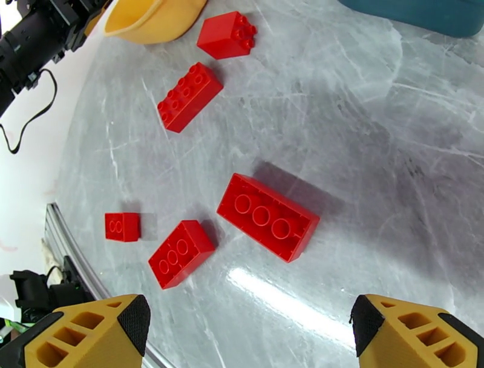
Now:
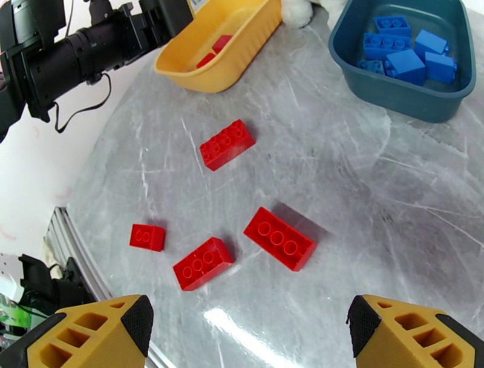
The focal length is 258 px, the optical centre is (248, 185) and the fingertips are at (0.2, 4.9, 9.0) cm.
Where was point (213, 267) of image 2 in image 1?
[191, 258]
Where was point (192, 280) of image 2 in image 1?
[171, 276]
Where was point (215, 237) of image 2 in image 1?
[188, 219]
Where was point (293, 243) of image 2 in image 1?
[284, 221]
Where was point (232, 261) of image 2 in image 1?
[212, 248]
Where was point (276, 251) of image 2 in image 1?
[262, 235]
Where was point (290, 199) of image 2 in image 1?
[275, 155]
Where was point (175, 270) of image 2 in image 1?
[151, 265]
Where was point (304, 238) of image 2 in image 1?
[299, 214]
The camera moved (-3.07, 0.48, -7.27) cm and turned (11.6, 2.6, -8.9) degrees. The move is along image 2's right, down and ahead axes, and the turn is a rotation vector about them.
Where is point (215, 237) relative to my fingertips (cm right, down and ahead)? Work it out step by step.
Match in image 1: (188, 219)
Lens distortion: small
With the camera's turn undone = (188, 219) rotated by (-11.6, -2.6, 8.9) degrees = (163, 263)
Parallax in x = 163 - 215 = -52 px
Pixels from centre = 163 - 248 = -85 px
Depth = (focal length · move right - pixels from centre · move ahead) / parallax = (258 · (-3.07) - (-85) · (-7.27)) / (-52) = (-792.06 - 617.95) / (-52) = -1410.01 / (-52) = 27.1 cm
Right of the camera = (x - centre x) · depth / focal length = (215 - 248) · 27.1 / 258 = -3.5 cm
Down from the camera = (y - centre y) · depth / focal length = (237 - 185) · 27.1 / 258 = 5.5 cm
From the fingertips = (right, down, depth) - fingertips = (-3.5, 5.5, 27.1) - (0.2, 4.9, 9.0) = (-3.7, 0.6, 18.1) cm
Would the fingertips close on that exact spot? no
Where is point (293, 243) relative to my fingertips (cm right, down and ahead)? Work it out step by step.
Match in image 1: (284, 221)
Lens distortion: small
With the camera's turn undone = (284, 221) rotated by (-11.6, -2.6, 8.9) degrees = (263, 281)
Parallax in y = 281 - 243 = 38 px
Pixels from centre = 281 - 185 = 96 px
Depth = (focal length · move down - pixels from centre · move ahead) / parallax = (258 · 0.48 - 96 · (-7.27)) / 38 = (123.84 - (-697.92)) / 38 = 821.76 / 38 = 21.6 cm
Right of the camera = (x - centre x) · depth / focal length = (293 - 248) · 21.6 / 258 = 3.8 cm
Down from the camera = (y - centre y) · depth / focal length = (243 - 185) · 21.6 / 258 = 4.9 cm
From the fingertips = (right, down, depth) - fingertips = (3.8, 4.9, 21.6) - (0.2, 4.9, 9.0) = (3.6, 0.0, 12.6) cm
Would the fingertips close on that exact spot? no
